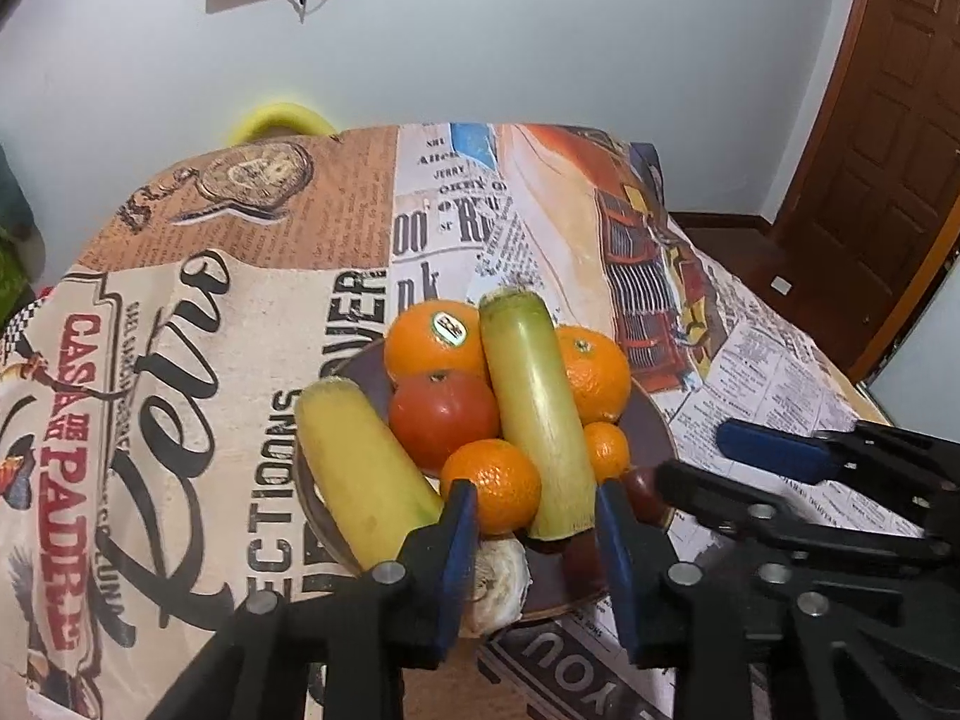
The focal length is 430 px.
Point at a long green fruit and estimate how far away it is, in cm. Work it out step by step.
Location: (517, 329)
Edge pixels: (505, 289), (570, 536)
Size in pixels = √((570 - 505)² + (536 - 289)²) = 255 px
Actual size ≈ 11.1 cm
Depth = focal length · actual size / size in pixels = 430 · 11.1 / 255 = 18.7 cm
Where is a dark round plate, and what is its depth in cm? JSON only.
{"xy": [567, 577], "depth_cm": 16.3}
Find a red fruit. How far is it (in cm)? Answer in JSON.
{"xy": [438, 412], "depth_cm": 17.0}
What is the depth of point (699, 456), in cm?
23.6
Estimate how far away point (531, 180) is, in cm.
39.7
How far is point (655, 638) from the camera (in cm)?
6.2
